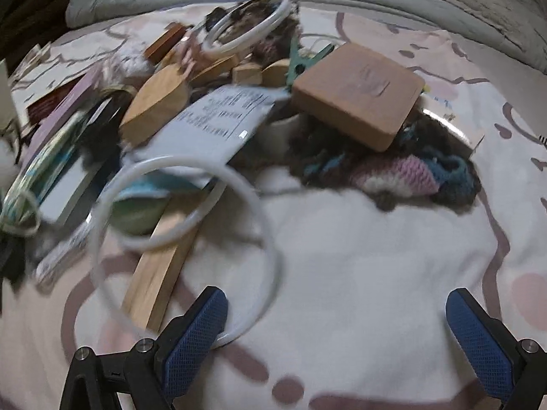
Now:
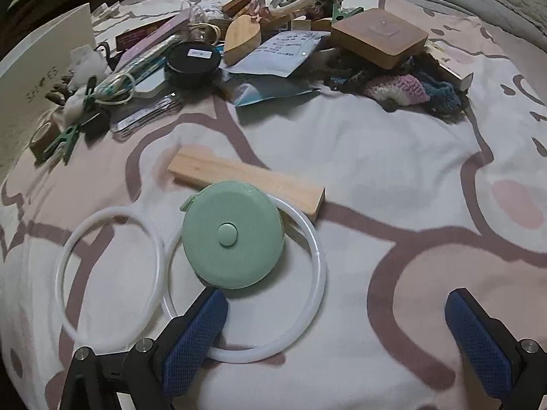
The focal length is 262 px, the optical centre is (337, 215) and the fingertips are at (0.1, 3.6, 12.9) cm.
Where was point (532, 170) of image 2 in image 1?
[546, 248]
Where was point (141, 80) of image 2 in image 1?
[45, 195]
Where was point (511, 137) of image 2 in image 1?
[522, 207]
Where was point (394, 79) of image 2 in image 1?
[392, 164]
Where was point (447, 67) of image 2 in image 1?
[454, 130]
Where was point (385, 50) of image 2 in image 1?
[378, 123]
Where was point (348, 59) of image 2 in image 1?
[320, 134]
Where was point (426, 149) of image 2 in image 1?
[441, 270]
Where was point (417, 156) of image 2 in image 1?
[431, 285]
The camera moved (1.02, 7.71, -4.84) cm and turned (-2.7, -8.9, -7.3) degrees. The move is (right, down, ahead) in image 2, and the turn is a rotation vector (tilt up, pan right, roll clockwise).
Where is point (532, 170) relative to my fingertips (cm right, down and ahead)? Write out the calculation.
Match in image 1: (546, 248)
Lens distortion: too large to triangulate
Depth ≈ 17.3 cm
Right of the camera ≈ 16.5 cm
Down from the camera ≈ -3.8 cm
From the fingertips = (right, down, depth) − fingertips = (16.5, -3.8, 17.3) − (0.1, 3.6, 12.9) = (16.4, -7.4, 4.4) cm
Between the fingers? no
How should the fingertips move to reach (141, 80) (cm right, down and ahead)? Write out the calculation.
Match in image 1: (45, 195)
Lens distortion: too large to triangulate
Depth ≈ 15.4 cm
Right of the camera ≈ -16.9 cm
Down from the camera ≈ -11.6 cm
From the fingertips = (right, down, depth) − fingertips = (-16.9, -11.6, 15.4) − (0.1, 3.6, 12.9) = (-17.0, -15.2, 2.5) cm
Between the fingers? no
